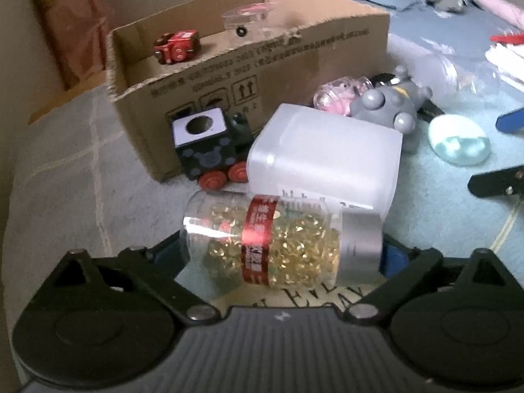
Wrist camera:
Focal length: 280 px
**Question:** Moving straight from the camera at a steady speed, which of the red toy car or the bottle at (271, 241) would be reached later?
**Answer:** the red toy car

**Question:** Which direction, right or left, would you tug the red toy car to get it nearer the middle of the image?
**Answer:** right

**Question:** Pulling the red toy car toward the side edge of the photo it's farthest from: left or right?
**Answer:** right

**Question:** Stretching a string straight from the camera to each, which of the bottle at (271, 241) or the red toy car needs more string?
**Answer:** the red toy car

